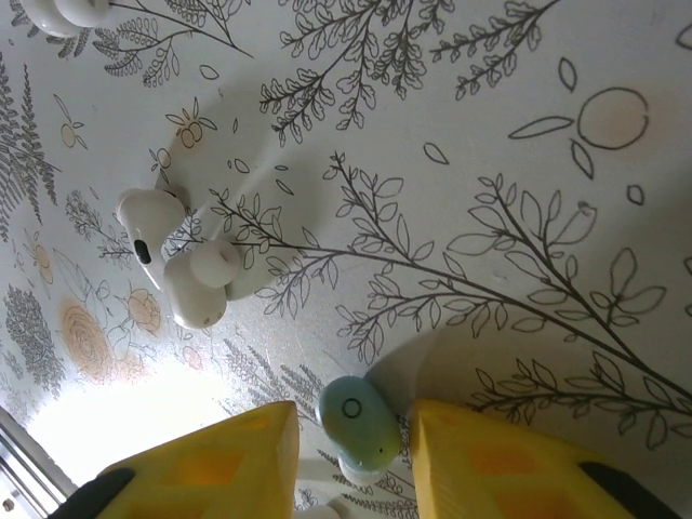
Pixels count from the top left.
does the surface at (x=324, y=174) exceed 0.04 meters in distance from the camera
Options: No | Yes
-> Yes
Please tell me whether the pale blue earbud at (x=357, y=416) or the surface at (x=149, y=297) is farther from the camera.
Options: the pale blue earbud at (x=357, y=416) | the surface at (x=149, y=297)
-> the surface at (x=149, y=297)
